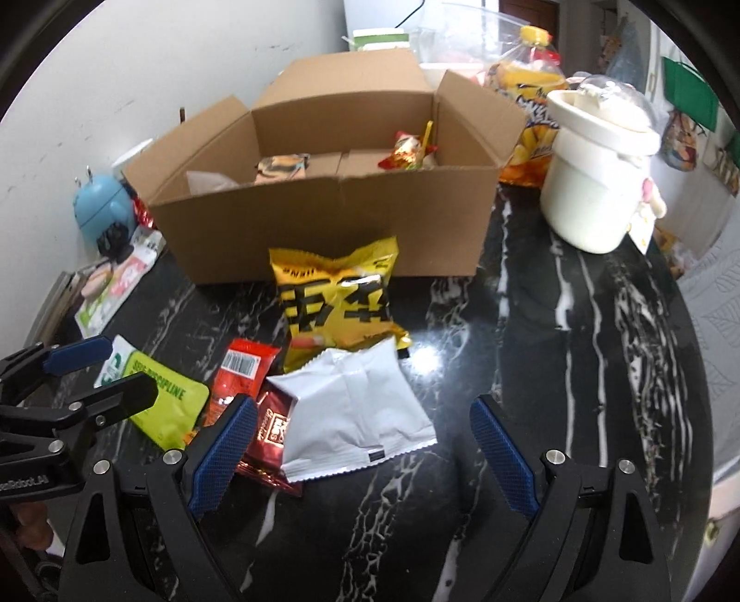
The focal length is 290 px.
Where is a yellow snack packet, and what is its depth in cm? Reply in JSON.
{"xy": [335, 302], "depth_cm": 14.2}
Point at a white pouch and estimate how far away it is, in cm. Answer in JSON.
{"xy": [355, 412], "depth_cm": 12.6}
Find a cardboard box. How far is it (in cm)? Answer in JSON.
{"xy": [342, 107], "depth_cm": 28.4}
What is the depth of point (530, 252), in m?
0.210
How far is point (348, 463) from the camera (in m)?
0.124
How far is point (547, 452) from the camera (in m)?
0.068
